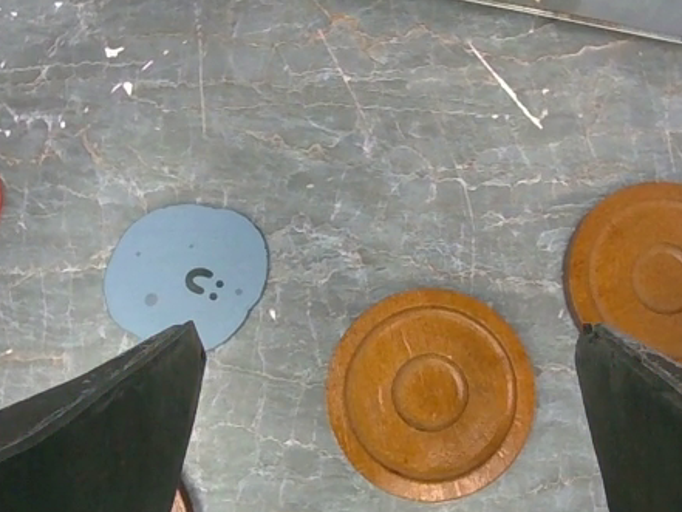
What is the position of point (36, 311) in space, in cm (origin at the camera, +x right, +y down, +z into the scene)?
(-16.4, 3.0, 37.5)

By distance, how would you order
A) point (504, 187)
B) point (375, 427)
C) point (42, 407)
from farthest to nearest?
point (504, 187)
point (375, 427)
point (42, 407)

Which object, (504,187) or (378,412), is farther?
(504,187)

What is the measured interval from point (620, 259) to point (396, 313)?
127 millimetres

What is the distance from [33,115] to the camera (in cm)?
39.9

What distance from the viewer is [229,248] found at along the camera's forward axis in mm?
375

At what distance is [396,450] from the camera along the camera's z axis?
34.3 centimetres

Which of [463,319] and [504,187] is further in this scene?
[504,187]

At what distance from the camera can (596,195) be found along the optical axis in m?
0.373

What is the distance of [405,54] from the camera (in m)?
0.395

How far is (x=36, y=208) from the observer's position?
387 millimetres

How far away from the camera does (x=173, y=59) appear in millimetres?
402

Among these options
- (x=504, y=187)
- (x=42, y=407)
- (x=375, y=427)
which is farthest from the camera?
(x=504, y=187)

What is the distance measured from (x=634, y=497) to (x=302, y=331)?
0.868 feet

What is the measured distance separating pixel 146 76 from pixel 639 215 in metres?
0.293

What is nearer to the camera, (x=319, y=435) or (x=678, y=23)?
(x=319, y=435)

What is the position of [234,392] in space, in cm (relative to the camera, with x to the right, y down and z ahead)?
(-5.6, 7.3, 36.1)

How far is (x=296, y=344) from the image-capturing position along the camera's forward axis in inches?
14.34

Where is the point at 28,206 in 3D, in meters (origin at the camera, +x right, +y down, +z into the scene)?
(-0.174, -0.028, 0.388)

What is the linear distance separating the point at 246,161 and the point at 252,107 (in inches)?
1.30

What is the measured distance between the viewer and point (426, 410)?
13.70 inches

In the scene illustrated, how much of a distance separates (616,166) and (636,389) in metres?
0.297

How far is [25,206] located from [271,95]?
0.496 feet
